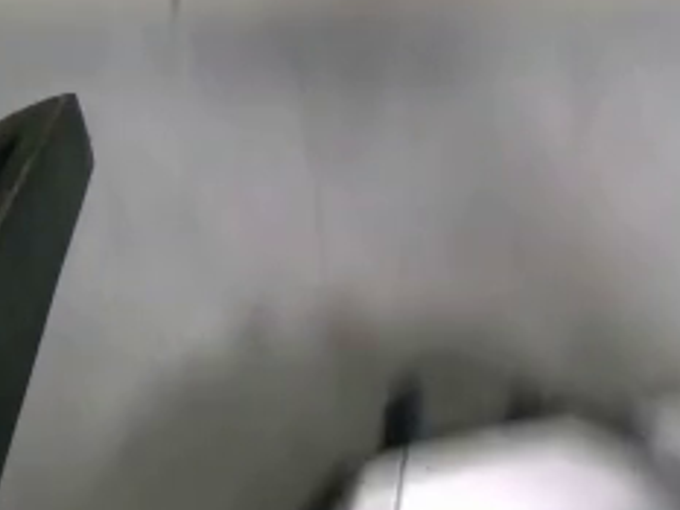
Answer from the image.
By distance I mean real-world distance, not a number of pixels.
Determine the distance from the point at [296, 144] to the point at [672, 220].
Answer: 380 millimetres
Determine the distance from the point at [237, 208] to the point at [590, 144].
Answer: 352 millimetres
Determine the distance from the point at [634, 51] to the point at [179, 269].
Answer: 506 millimetres
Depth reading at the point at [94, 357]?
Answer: 803 millimetres
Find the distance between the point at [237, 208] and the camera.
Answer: 846 millimetres
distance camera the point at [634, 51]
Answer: 949 millimetres
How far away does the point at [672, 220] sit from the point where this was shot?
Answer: 930 millimetres
